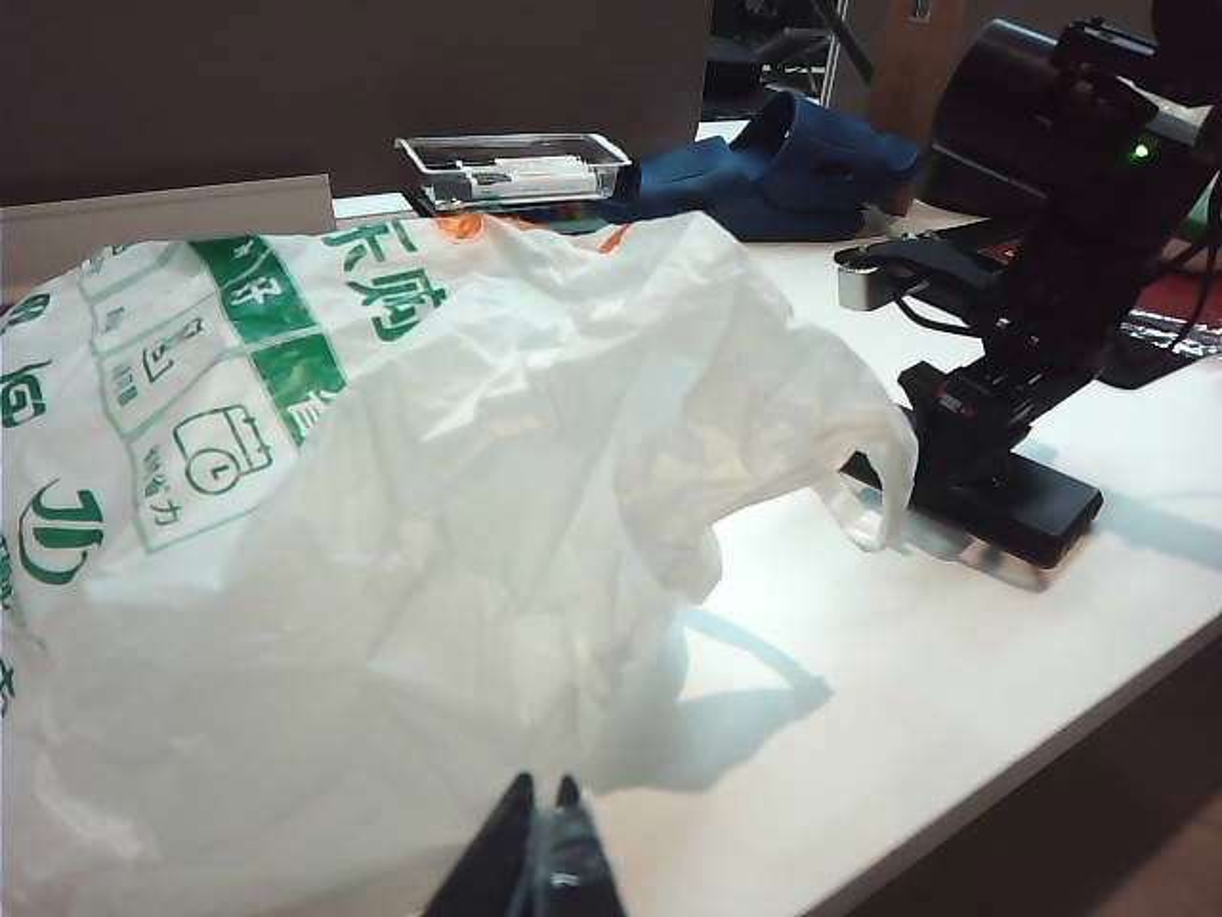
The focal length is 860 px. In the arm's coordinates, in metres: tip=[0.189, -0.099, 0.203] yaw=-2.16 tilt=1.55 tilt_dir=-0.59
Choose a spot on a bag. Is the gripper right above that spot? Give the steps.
Bag: at (384, 535)
Where the gripper would land: below the picture
Gap right in the picture ≈ -0.053 m
Gap up in the picture ≈ 0.119 m
Picture right, in the arm's axes = (cos(yaw), sin(yaw)) = (cos(-2.16), sin(-2.16)) = (-0.556, -0.831)
Picture up, in the arm's axes = (-sin(yaw), cos(yaw)) = (0.831, -0.556)
Move = gap right × picture right + gap up × picture up = -0.053 × (-0.556, -0.831) + 0.119 × (0.831, -0.556) = (0.128, -0.022) m
Goal = tip + move = (0.189, -0.099) + (0.128, -0.022) = (0.317, -0.121) m
Length of the move = √(0.128² + (-0.022)²) = 0.130 m
Lined up (within 0.02 m)? 0.130 ≥ 0.02, so no
